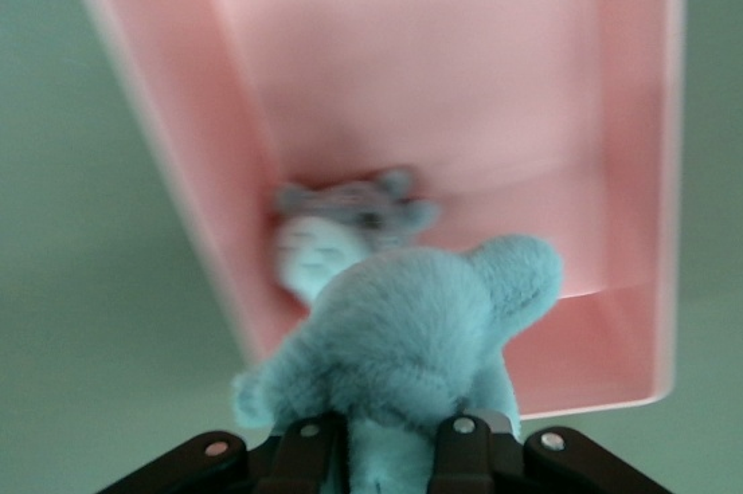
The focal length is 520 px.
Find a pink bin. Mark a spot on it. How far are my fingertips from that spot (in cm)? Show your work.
Where the fingertips would meet: pixel (398, 384), depth: about 16.4 cm
Pink bin: pixel (315, 28), depth: about 31.3 cm
Ahead = object depth - fingertip depth = 31.3 - 16.4 = 14.9 cm
Right of the fingertips: about -6.0 cm
Down from the fingertips: about -16.0 cm
Distance = sqrt(ahead^2 + right^2 + down^2) = sqrt(14.9^2 + (-6.0)^2 + (-16.0)^2) = 22.7 cm
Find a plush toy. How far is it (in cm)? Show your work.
Pixel: (332, 227)
Opposite edges: (276, 258), (410, 176)
Apparent size = sqrt((410 - 276)^2 + (258 - 176)^2) = 157 px
Actual size: about 10.2 cm
Distance = focal length * actual size / apparent size = 520 * 10.2 / 157 = 33.8 cm
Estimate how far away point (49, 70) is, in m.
0.325
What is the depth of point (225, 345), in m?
0.429
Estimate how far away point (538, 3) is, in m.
0.304
